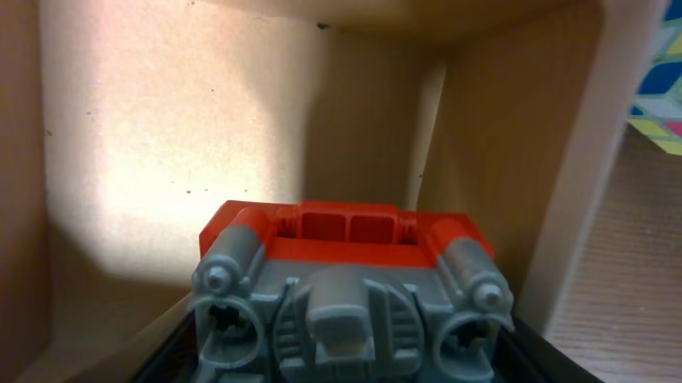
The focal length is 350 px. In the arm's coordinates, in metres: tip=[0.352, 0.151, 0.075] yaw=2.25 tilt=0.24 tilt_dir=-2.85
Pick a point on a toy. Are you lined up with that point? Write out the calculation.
Toy: pixel (352, 293)
Spot straight below the gripper: (322, 224)
Gap right in the picture ≈ 0.000 m
Gap up in the picture ≈ 0.022 m (as if seen from straight overhead; perspective puts the point's pixel below the landing spot)
Picture right, in the arm's axes = (cos(yaw), sin(yaw)) = (cos(2.25), sin(2.25)) = (-0.628, 0.778)
Picture up, in the arm's axes = (-sin(yaw), cos(yaw)) = (-0.778, -0.628)
Move = gap right × picture right + gap up × picture up = 0.000 × (-0.628, 0.778) + 0.022 × (-0.778, -0.628) = (-0.017, -0.014) m
Target = tip + move = (0.352, 0.151) + (-0.017, -0.014) = (0.335, 0.137) m
Distance to move = √((-0.017)² + (-0.014)²) = 0.022 m
Lined up (within 0.02 m)? 0.022 ≥ 0.02, so no
